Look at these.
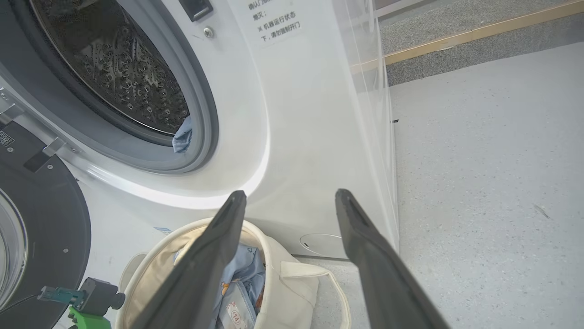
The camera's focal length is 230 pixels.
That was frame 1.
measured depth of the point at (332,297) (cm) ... 42.1
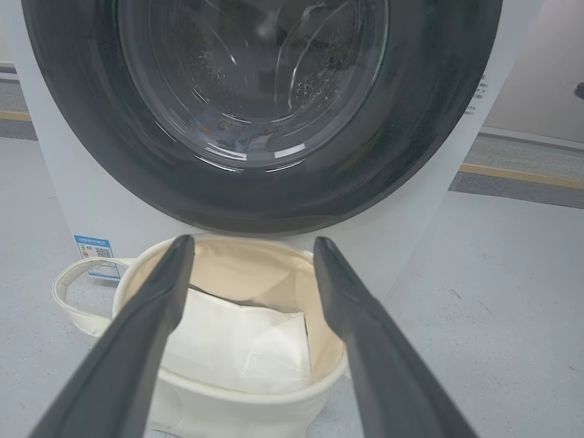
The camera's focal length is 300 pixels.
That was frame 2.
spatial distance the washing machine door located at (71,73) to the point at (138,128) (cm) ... 9.5
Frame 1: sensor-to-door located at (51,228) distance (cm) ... 36.5
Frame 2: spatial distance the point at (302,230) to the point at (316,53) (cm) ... 22.5
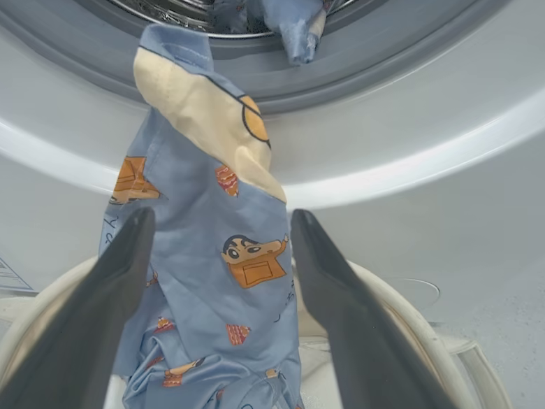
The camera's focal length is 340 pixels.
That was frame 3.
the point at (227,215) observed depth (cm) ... 21.2
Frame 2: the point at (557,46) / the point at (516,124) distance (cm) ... 29.4
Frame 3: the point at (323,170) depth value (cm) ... 25.7
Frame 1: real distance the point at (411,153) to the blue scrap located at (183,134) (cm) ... 52.4
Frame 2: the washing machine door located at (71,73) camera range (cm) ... 31.1
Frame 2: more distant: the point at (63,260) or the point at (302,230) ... point at (63,260)
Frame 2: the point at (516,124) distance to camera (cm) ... 124.4
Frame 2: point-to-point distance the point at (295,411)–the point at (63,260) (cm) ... 63.0
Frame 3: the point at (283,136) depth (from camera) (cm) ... 23.5
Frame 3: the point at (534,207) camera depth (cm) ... 26.5
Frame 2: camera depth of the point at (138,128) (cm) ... 36.9
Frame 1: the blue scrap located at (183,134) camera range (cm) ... 31.8
